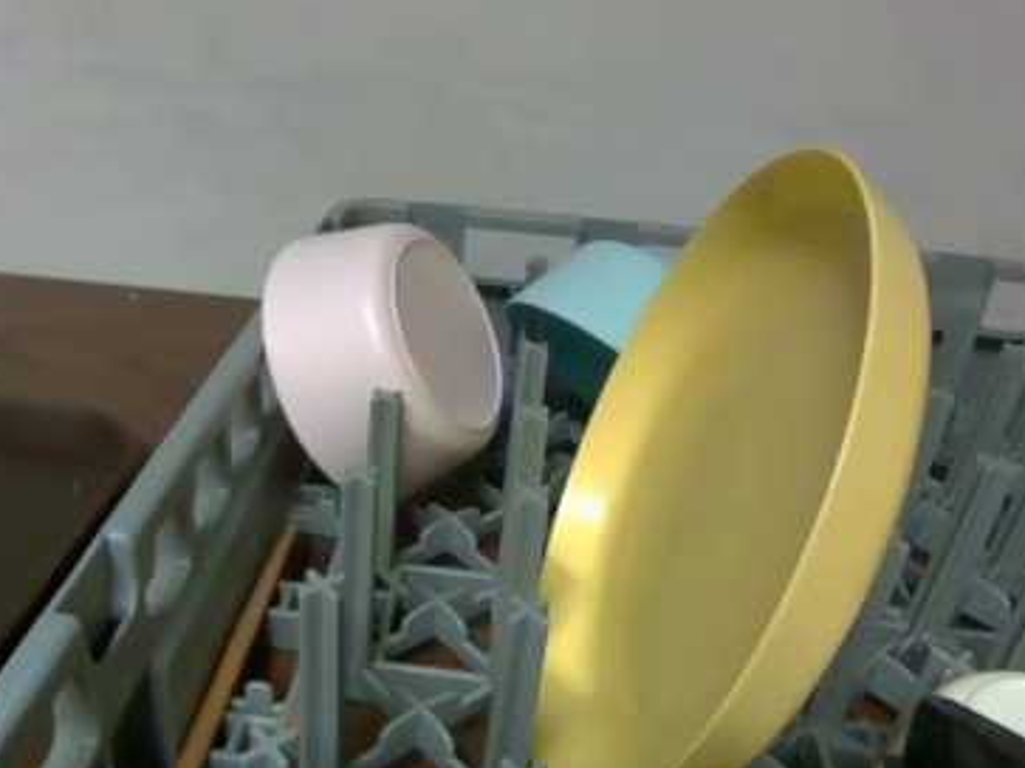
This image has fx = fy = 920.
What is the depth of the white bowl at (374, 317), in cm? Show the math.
True span ≈ 10.4 cm
Edge pixels: (346, 231), (421, 483)
Span in the image = √((421 - 346)² + (483 - 231)²) = 263 px
Depth = focal length × true span / span in the image = 920 × 10.4 / 263 = 36.4 cm
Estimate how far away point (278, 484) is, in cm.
38.0
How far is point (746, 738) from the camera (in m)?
0.178
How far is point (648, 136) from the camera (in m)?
0.553
